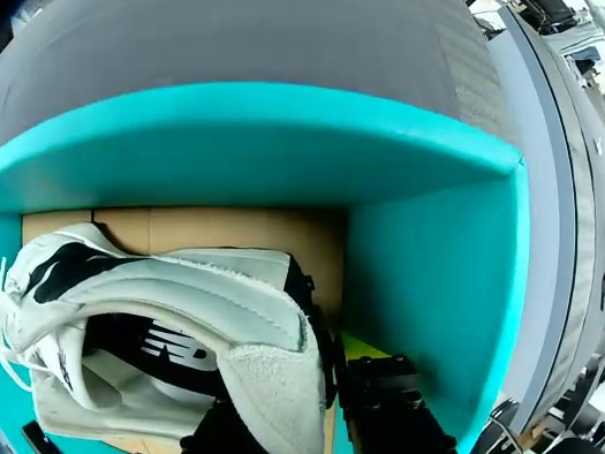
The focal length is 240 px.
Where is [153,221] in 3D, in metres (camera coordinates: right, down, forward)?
(-0.108, -0.005, 0.154)

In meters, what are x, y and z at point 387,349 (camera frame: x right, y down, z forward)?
(0.041, 0.060, 0.103)

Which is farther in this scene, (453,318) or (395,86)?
(395,86)

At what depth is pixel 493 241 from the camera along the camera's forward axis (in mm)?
50

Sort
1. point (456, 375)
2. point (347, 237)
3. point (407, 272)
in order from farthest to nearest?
point (347, 237)
point (407, 272)
point (456, 375)

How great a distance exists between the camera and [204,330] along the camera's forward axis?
0.062m

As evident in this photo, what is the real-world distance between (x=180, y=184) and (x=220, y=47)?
0.172m

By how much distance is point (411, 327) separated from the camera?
8.6 centimetres

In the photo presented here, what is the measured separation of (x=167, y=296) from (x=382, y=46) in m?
0.272

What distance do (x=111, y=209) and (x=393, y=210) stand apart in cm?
19.9

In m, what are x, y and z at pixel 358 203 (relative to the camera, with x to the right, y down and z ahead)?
(0.032, -0.014, 0.136)

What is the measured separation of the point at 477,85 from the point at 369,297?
30.5 cm

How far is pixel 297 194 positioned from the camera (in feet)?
0.359

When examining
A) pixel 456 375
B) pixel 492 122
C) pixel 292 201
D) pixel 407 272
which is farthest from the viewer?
pixel 492 122

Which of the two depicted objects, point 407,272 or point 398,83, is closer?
point 407,272

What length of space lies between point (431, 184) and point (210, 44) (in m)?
0.226

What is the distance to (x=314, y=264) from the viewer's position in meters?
0.170

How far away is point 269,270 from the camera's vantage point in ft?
0.394

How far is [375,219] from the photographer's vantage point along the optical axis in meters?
0.128

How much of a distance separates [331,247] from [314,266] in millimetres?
19

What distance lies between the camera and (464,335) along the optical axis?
0.056 meters

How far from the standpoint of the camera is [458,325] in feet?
0.198

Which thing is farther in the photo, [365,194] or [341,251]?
[341,251]
